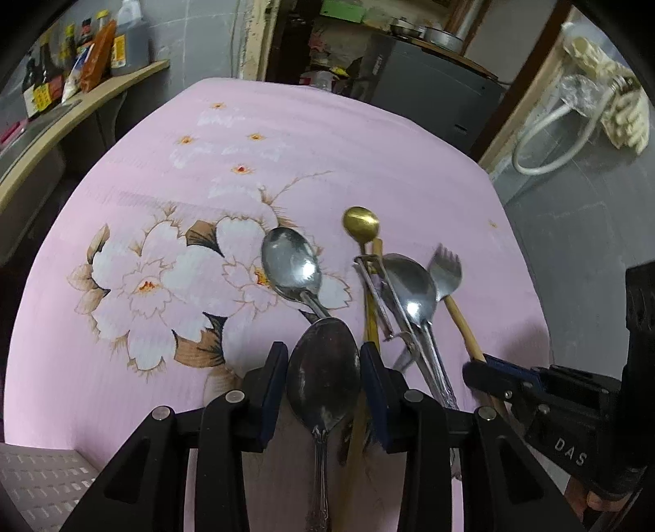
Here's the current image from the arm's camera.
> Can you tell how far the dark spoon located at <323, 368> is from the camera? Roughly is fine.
11 cm or so.
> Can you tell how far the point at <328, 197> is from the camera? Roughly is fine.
19 cm or so.
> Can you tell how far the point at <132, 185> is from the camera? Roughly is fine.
15 cm or so.
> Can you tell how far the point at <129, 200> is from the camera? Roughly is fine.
14 cm or so.
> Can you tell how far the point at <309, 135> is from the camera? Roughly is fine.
21 cm or so.
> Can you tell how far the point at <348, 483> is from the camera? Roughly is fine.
10 cm or so.
